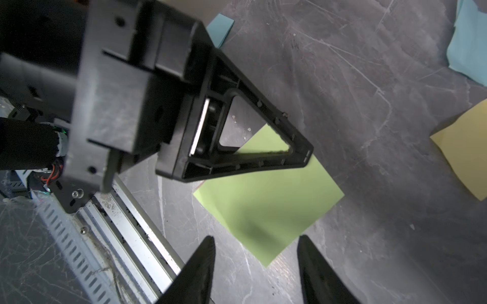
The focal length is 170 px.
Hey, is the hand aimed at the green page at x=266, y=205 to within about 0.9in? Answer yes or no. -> yes
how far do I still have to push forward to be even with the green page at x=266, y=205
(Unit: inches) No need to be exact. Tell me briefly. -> The axial distance from the jaws to the green page at x=266, y=205 is 1in.
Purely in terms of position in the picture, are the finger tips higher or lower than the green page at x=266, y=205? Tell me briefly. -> The finger tips are lower in the picture.
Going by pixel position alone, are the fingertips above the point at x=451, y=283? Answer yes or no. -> Yes.
